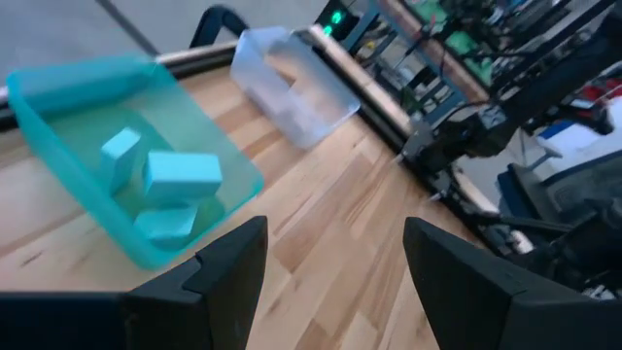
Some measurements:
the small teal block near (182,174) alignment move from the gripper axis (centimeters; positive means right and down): -12.2, 3.3
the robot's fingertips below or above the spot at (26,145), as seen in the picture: below
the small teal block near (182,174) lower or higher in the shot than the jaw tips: higher
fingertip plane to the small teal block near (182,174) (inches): 6.1
